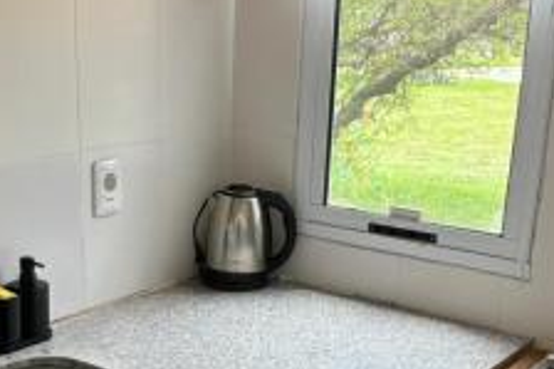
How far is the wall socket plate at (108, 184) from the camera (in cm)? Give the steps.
Endpoints: (106, 159), (107, 217)
True span ≈ 12.2 cm
Apparent span = √((107 - 106)² + (217 - 159)²) = 58 px
Focal length ≈ 970 px
Distance = focal length · true span / apparent span = 970 · 12.2 / 58 = 204.0 cm
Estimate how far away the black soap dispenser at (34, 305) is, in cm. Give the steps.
Endpoints: (30, 255), (35, 344)
True span ≈ 17.3 cm
Apparent span = √((35 - 30)² + (344 - 255)²) = 89 px
Distance = focal length · true span / apparent span = 970 · 17.3 / 89 = 188.6 cm
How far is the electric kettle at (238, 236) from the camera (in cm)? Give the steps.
Endpoints: (244, 183), (244, 289)
True span ≈ 24.1 cm
Apparent span = 289 - 183 = 106 px
Distance = focal length · true span / apparent span = 970 · 24.1 / 106 = 220.5 cm
